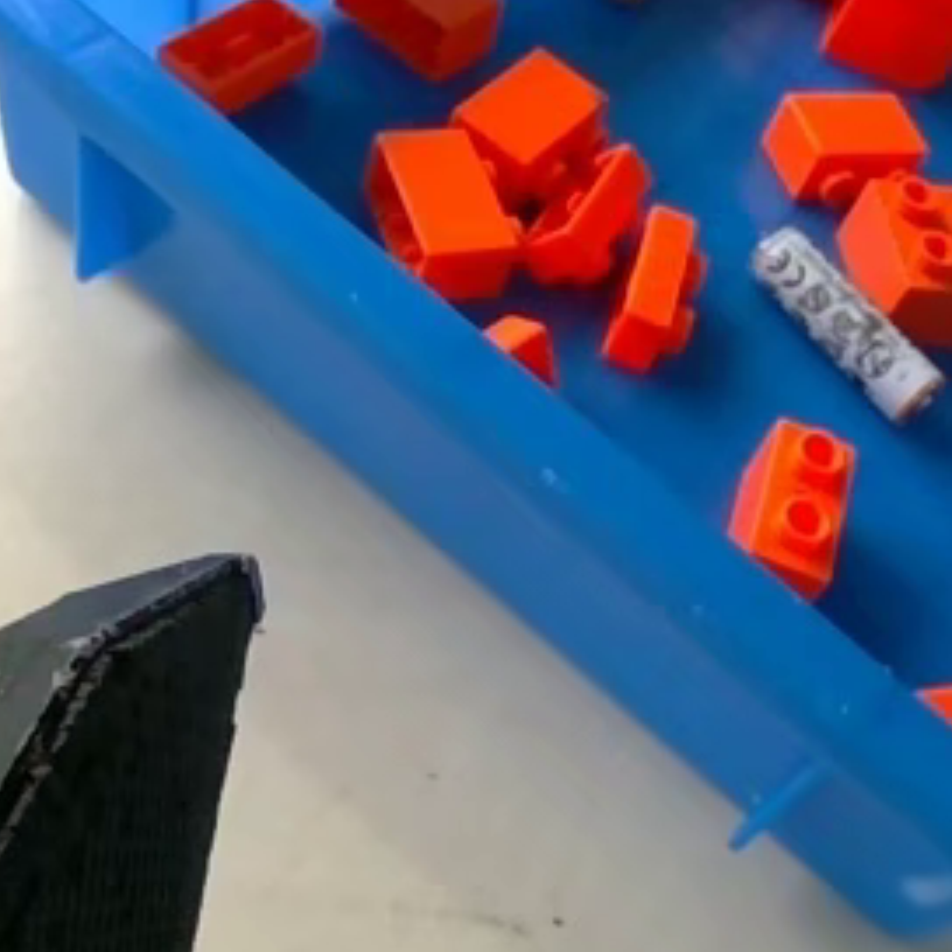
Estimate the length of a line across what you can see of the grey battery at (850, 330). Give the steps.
True size: about 4.4 cm
Opposite edges: (764, 240), (921, 404)
Size in pixels = sqrt((921 - 764)^2 + (404 - 240)^2) = 227 px
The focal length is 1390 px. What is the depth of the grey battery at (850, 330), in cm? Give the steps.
Depth = focal length * true size / size in pixels = 1390 * 4.4 / 227 = 26.9 cm
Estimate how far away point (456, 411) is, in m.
0.17
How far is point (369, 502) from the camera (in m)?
0.23
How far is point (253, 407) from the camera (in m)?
0.23
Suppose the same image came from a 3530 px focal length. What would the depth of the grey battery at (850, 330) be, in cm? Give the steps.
Depth = focal length * true size / size in pixels = 3530 * 4.4 / 227 = 68.4 cm
